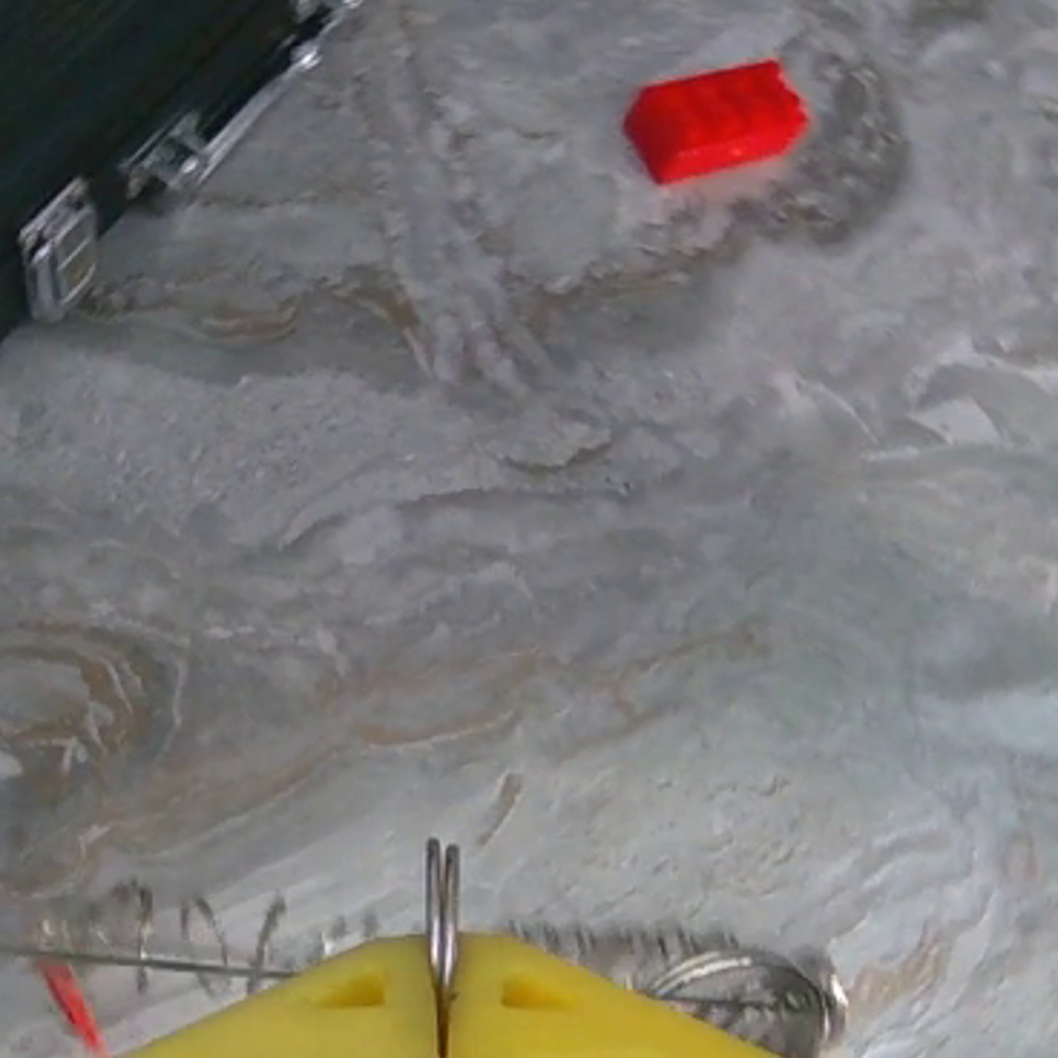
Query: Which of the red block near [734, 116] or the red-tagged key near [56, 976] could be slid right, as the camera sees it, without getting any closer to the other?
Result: the red block
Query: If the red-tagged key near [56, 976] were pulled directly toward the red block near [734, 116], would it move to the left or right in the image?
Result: right
